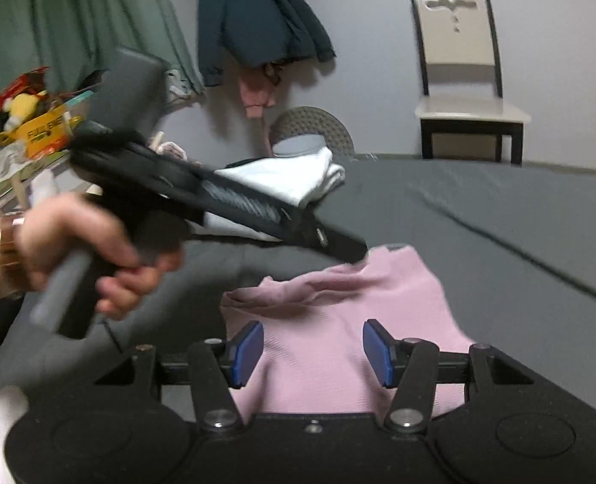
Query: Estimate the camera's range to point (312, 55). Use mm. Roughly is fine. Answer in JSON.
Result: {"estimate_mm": 1298}
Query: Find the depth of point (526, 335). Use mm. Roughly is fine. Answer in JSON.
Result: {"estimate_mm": 188}
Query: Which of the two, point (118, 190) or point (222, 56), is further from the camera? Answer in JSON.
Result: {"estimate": "point (222, 56)"}
